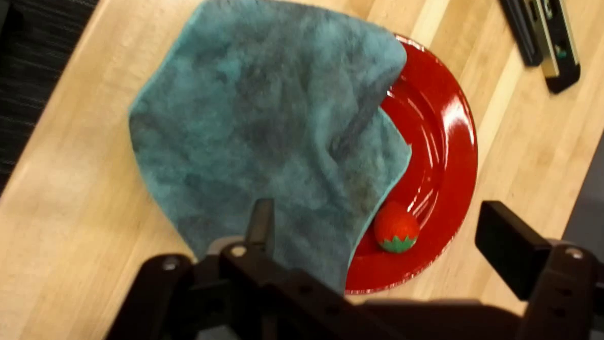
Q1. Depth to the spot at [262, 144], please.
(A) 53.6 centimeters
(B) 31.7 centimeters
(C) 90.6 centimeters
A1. (B)

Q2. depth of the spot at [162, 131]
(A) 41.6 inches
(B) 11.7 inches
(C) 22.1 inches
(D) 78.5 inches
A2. (B)

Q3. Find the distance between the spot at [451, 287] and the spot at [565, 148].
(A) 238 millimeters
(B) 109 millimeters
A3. (A)

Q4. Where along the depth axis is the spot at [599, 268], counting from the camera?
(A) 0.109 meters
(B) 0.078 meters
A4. (A)

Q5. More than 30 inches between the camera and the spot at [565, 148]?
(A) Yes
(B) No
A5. (B)

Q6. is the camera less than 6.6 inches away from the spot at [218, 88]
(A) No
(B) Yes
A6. (A)

